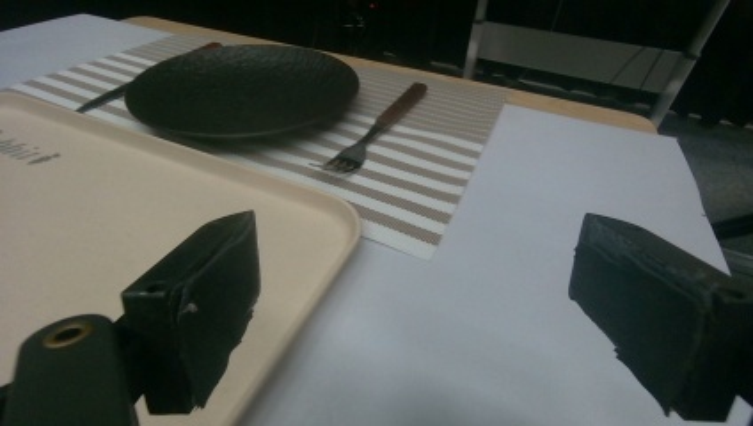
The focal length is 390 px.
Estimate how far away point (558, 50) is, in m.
1.497
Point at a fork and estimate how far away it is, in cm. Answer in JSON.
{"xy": [373, 128], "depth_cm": 34.2}
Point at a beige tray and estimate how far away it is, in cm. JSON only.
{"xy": [80, 205], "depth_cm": 25.1}
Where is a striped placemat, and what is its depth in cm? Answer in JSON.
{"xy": [418, 190], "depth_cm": 28.4}
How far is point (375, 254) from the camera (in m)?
0.233
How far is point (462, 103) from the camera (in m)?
0.401
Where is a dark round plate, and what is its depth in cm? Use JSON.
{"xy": [240, 86], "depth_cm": 38.8}
